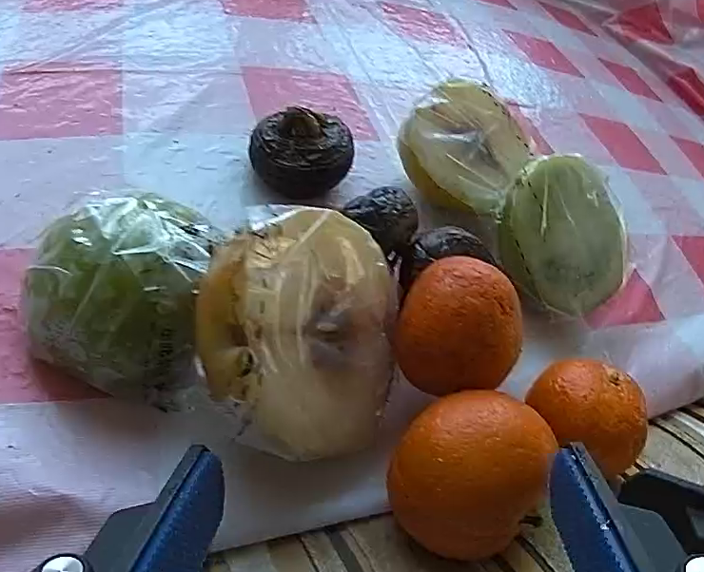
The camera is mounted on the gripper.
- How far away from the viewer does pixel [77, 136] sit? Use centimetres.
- Approximately 20.5 cm.
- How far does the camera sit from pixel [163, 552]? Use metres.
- Close to 0.075 m.
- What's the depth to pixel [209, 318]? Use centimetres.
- That's 12.3 cm.
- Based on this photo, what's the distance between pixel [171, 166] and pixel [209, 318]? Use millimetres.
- approx 108 mm
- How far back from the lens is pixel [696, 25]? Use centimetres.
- The camera is 48.6 cm from pixel [696, 25].
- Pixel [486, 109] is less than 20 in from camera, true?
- Yes
